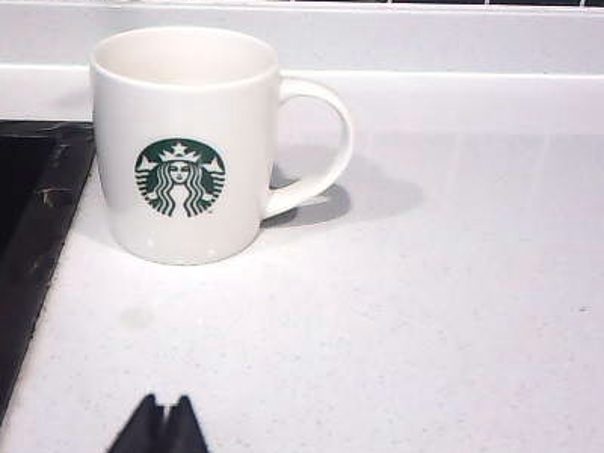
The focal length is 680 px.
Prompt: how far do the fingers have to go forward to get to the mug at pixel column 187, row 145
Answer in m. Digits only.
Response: 0.185

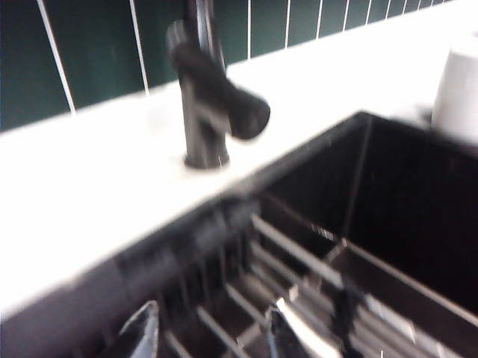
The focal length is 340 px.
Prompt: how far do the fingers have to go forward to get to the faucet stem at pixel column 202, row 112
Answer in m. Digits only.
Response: 0.227

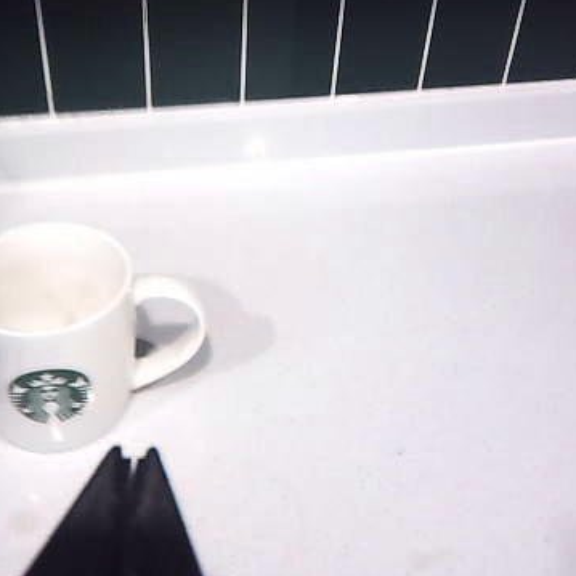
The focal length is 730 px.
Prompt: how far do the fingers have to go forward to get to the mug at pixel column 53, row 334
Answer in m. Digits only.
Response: 0.185

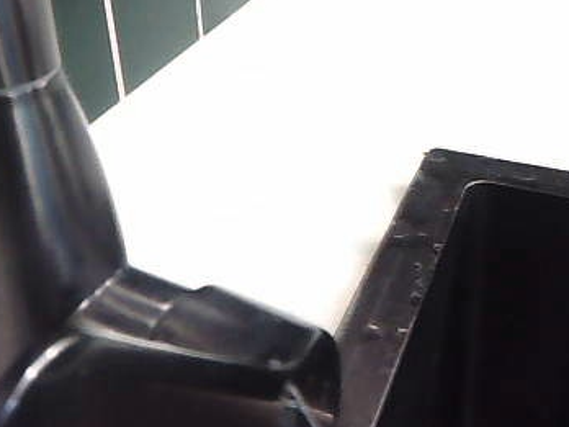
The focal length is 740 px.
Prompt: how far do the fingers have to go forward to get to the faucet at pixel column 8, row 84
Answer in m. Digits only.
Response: 0.078

